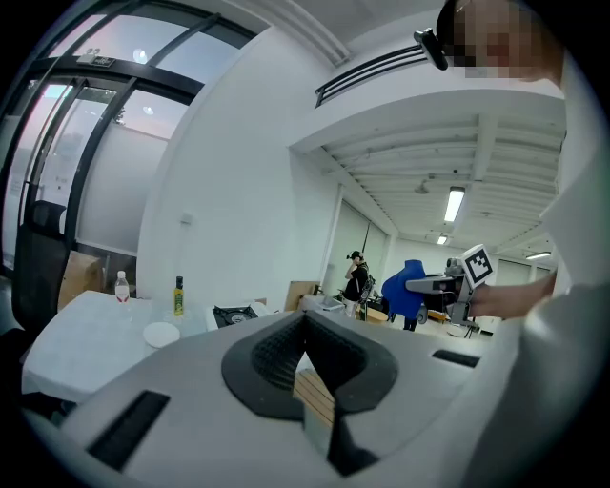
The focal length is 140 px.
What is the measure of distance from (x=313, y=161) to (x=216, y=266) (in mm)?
1822

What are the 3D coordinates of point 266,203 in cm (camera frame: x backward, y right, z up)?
(-154.2, -39.9, 41.8)

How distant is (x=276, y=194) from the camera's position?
160.9 centimetres

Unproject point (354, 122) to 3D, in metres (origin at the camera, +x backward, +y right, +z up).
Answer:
(-1.031, 0.464, 1.066)

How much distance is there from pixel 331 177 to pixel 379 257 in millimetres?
3650

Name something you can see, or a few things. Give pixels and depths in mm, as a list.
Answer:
- stove [233,315]: 617 mm

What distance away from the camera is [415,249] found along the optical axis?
429.6cm

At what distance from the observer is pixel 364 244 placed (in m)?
3.647

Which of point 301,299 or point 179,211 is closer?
point 179,211

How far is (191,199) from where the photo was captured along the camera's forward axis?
1052 millimetres

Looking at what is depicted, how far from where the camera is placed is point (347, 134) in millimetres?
1209

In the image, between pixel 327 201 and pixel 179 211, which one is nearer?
pixel 179 211

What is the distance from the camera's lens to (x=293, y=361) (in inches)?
3.26

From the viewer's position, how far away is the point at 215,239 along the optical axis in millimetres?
1244

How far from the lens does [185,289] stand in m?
1.083

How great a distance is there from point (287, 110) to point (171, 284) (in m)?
2.383

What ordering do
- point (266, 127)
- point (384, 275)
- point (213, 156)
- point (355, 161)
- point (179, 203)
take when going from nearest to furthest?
1. point (179, 203)
2. point (213, 156)
3. point (266, 127)
4. point (355, 161)
5. point (384, 275)

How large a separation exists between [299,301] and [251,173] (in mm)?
1793
